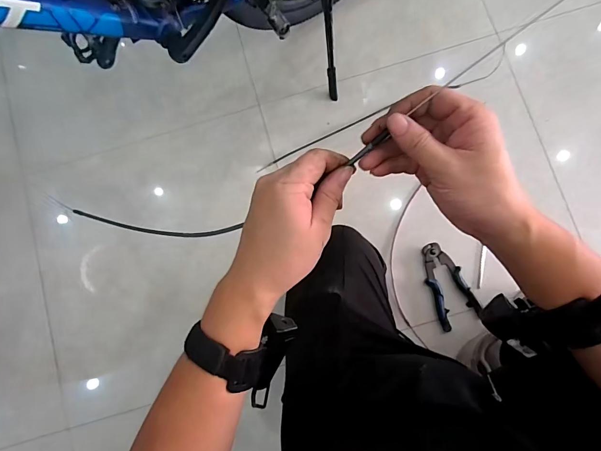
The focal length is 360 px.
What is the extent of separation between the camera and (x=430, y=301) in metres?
0.763

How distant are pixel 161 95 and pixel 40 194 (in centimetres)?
38.1

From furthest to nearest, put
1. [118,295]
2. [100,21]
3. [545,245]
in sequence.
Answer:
[118,295] → [100,21] → [545,245]

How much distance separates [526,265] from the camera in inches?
10.60

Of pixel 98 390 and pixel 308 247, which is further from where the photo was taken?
pixel 98 390

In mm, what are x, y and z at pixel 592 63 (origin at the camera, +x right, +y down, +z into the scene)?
(712, -394, 857)

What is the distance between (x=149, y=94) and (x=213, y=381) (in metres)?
0.813

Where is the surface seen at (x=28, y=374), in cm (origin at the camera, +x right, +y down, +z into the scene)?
(-62.4, 34.3, 84.4)

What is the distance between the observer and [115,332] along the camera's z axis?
85.0 centimetres

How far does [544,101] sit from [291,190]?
2.806 feet

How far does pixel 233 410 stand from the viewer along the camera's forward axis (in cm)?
31.2

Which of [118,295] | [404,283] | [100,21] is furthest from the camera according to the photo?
[118,295]

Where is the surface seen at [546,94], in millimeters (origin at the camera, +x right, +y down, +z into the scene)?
(583, -309, 835)

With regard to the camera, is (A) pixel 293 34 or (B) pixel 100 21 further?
(A) pixel 293 34

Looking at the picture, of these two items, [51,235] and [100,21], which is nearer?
[100,21]

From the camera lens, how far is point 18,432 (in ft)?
2.782

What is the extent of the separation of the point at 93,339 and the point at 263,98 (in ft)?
2.273

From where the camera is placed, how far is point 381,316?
562 millimetres

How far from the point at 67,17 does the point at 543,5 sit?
0.978 meters

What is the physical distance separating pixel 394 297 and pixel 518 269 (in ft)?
1.689

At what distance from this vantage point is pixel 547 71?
0.837 meters

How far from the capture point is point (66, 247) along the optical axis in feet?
2.941

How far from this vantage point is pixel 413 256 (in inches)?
30.79
